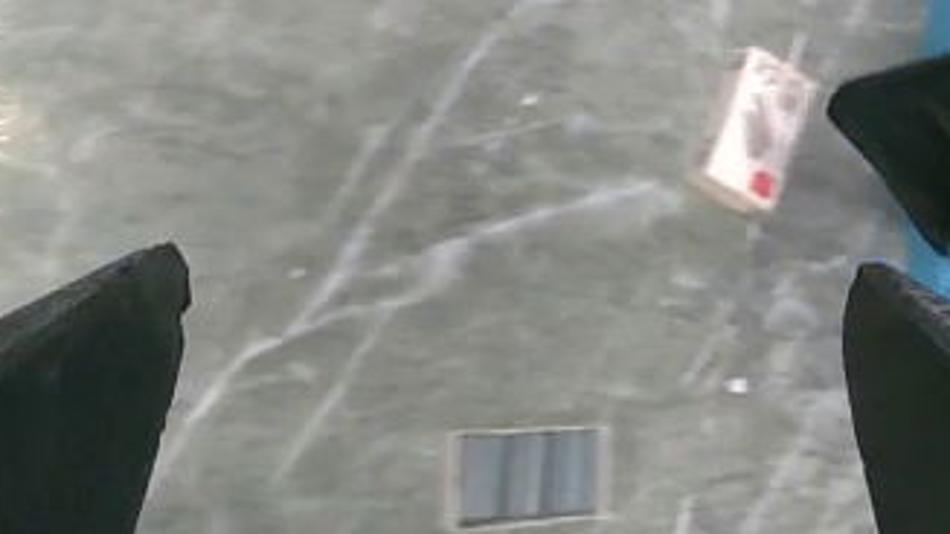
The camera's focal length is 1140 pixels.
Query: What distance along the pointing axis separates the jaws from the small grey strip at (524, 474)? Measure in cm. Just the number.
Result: 6.9
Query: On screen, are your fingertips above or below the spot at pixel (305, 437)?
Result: above
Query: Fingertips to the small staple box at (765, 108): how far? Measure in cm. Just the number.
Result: 26.8
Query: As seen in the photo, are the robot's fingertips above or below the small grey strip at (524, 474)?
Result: above
